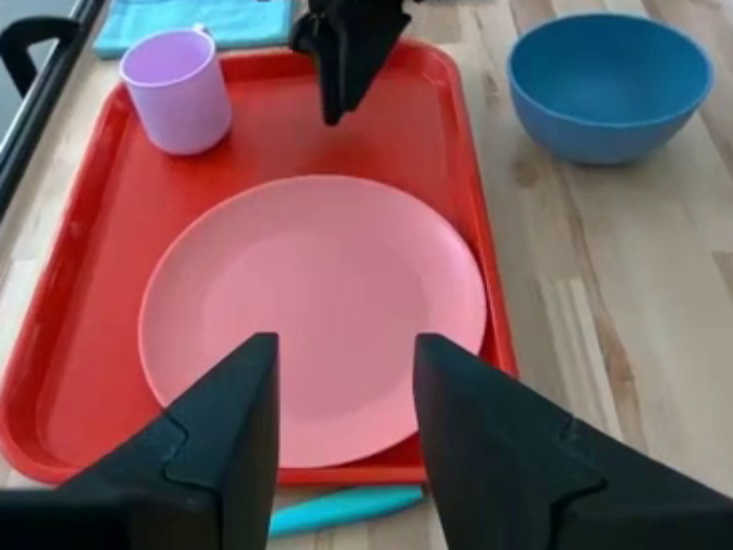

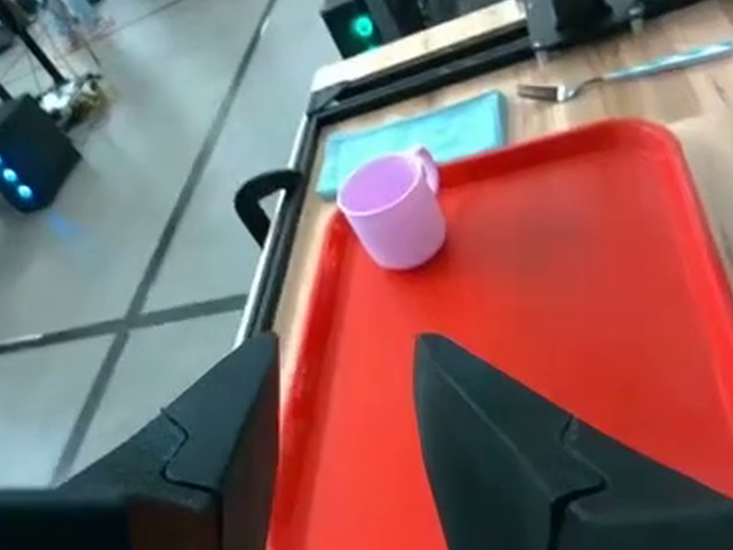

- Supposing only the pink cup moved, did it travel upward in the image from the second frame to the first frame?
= yes
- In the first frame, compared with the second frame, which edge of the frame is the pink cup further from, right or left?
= right
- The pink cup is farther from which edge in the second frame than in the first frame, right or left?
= left
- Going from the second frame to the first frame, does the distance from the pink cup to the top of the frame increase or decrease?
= decrease
